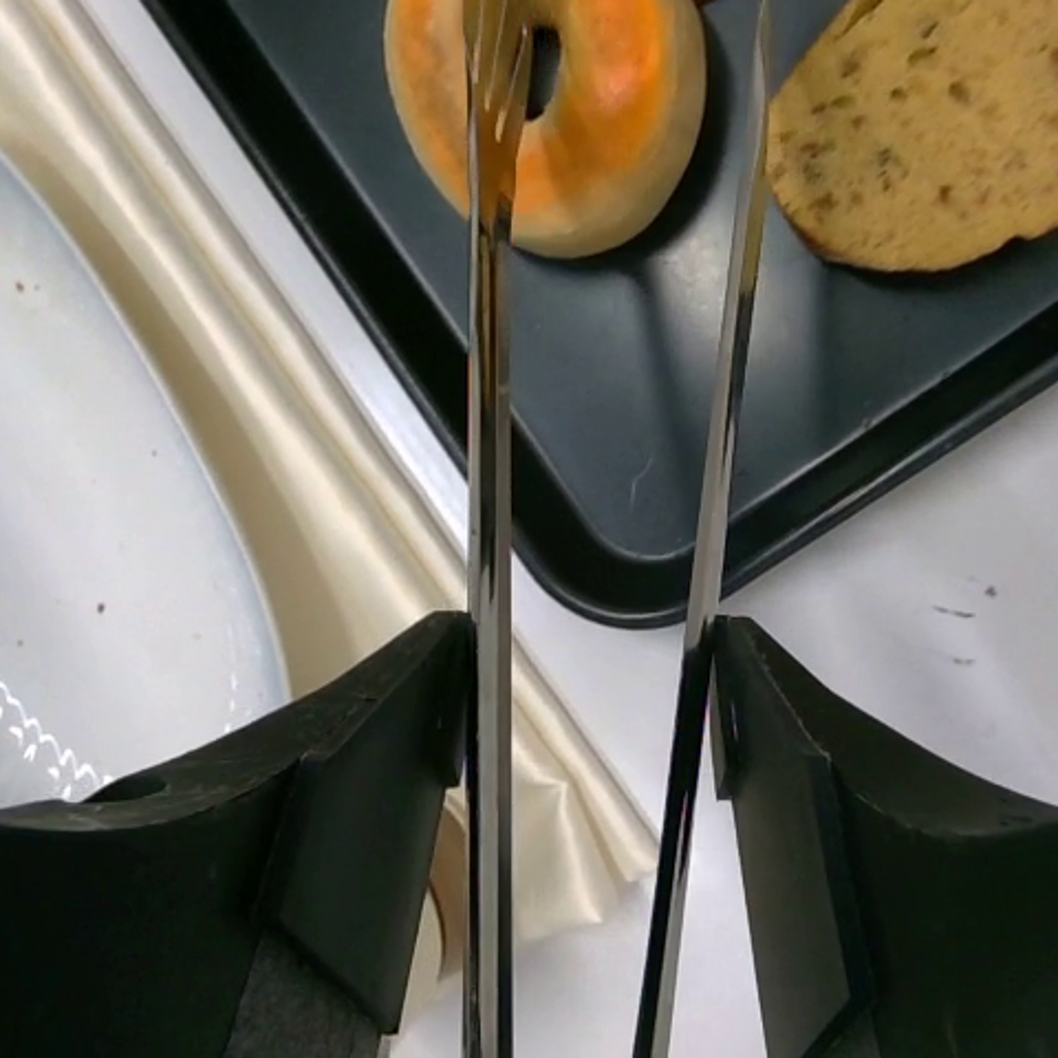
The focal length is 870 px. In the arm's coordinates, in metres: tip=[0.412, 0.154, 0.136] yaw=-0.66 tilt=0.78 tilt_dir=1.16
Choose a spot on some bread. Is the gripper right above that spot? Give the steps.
Bread: pixel (549, 111)
Where the gripper would land: (697, 543)
Error right in the picture ≈ -0.034 m
Error up in the picture ≈ 0.115 m
Picture right, in the arm's axes = (cos(yaw), sin(yaw)) = (cos(-0.66), sin(-0.66)) = (0.790, -0.613)
Picture up, in the arm's axes = (-sin(yaw), cos(yaw)) = (0.613, 0.790)
Move = error right × picture right + error up × picture up = -0.034 × (0.790, -0.613) + 0.115 × (0.613, 0.790) = (0.044, 0.112) m
Target = tip + move = (0.412, 0.154) + (0.044, 0.112) = (0.456, 0.266) m
Length of the move = √(0.044² + 0.112²) = 0.120 m
Lined up (within 0.02 m)? 0.120 ≥ 0.02, so no
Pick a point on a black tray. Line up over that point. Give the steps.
Black tray: pixel (627, 419)
Where the gripper would land: (697, 543)
Error right in the picture ≈ -0.023 m
Error up in the picture ≈ 0.036 m
Picture right, in the arm's axes = (cos(yaw), sin(yaw)) = (cos(-0.66), sin(-0.66)) = (0.790, -0.613)
Picture up, in the arm's axes = (-sin(yaw), cos(yaw)) = (0.613, 0.790)
Move = error right × picture right + error up × picture up = -0.023 × (0.790, -0.613) + 0.036 × (0.613, 0.790) = (0.004, 0.043) m
Target = tip + move = (0.412, 0.154) + (0.004, 0.043) = (0.416, 0.197) m
Length of the move = √(0.004² + 0.043²) = 0.043 m
Already lined up (within 0.02 m)? 0.043 ≥ 0.02, so no
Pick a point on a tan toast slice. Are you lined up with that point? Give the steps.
Tan toast slice: pixel (1001, 111)
Where the gripper would land: (697, 543)
Error right in the picture ≈ 0.077 m
Error up in the picture ≈ 0.110 m
Picture right, in the arm's axes = (cos(yaw), sin(yaw)) = (cos(-0.66), sin(-0.66)) = (0.790, -0.613)
Picture up, in the arm's axes = (-sin(yaw), cos(yaw)) = (0.613, 0.790)
Move = error right × picture right + error up × picture up = 0.077 × (0.790, -0.613) + 0.110 × (0.613, 0.790) = (0.128, 0.040) m
Target = tip + move = (0.412, 0.154) + (0.128, 0.040) = (0.540, 0.194) m
Length of the move = √(0.128² + 0.040²) = 0.134 m
Lined up (within 0.02 m)? 0.134 ≥ 0.02, so no
